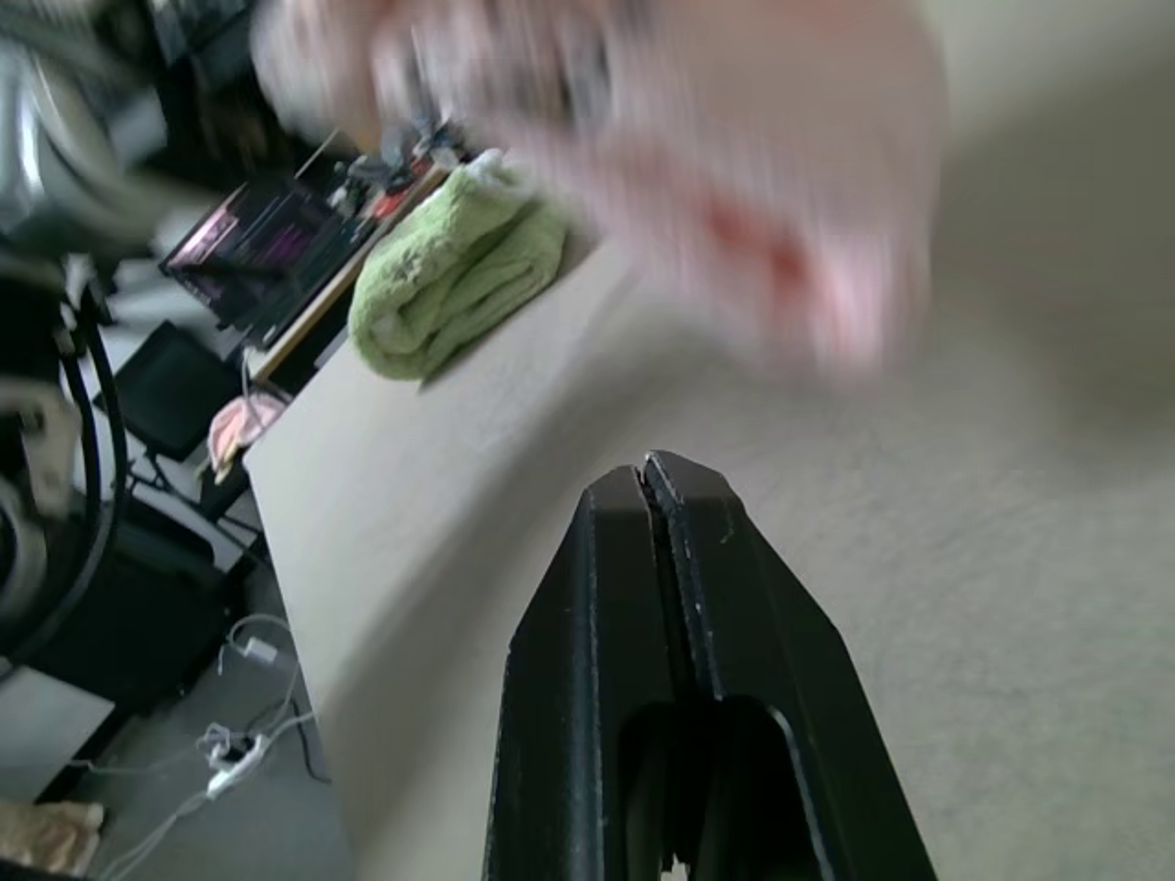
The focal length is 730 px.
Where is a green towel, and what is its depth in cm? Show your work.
Pixel: (474, 252)
Edges: (364, 360), (529, 201)
Size in the image = √((529 - 364)² + (360 - 201)²) = 229 px
Actual size ≈ 13.9 cm
Distance from the camera = focal length · actual size / size in the image = 730 · 13.9 / 229 = 44.3 cm
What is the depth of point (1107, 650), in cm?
12.7
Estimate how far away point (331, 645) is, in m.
0.331
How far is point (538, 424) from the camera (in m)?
0.325
